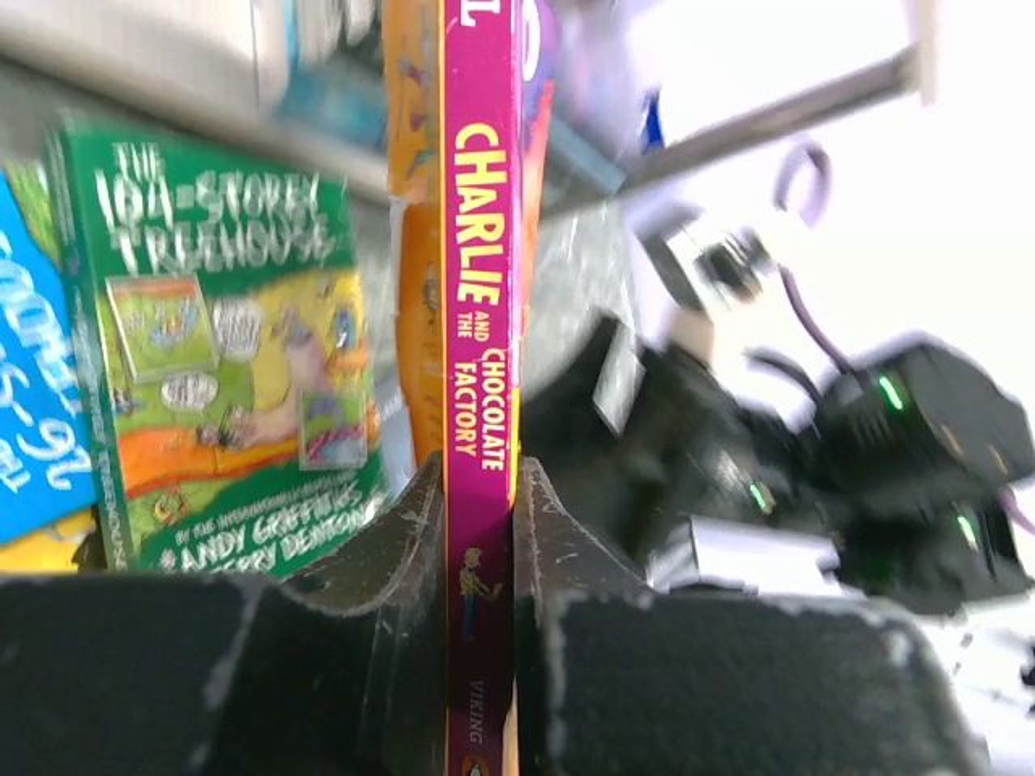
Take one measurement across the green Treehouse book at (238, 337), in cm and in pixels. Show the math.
Physical size ≈ 13.2 cm
Opposite edges: (78, 362), (362, 319)
Apparent size = √((362 - 78)² + (362 - 319)²) = 287 px
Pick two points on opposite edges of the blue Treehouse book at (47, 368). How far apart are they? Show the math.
Physical size ≈ 12.8 cm
Opposite edges: (47, 193), (47, 524)
Apparent size = 524 - 193 = 331 px
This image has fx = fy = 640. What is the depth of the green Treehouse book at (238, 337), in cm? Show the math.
Distance from the camera = focal length · physical size / apparent size = 640 · 13.2 / 287 = 29.4 cm
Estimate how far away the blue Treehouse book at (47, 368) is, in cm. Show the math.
Distance from the camera = focal length · physical size / apparent size = 640 · 12.8 / 331 = 24.7 cm
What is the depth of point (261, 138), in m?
0.314
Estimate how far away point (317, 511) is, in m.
0.306
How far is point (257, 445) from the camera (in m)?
0.285
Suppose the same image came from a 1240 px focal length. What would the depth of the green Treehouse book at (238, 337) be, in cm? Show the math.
Distance from the camera = focal length · physical size / apparent size = 1240 · 13.2 / 287 = 57.0 cm
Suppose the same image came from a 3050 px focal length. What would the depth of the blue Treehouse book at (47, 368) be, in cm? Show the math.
Distance from the camera = focal length · physical size / apparent size = 3050 · 12.8 / 331 = 117.9 cm
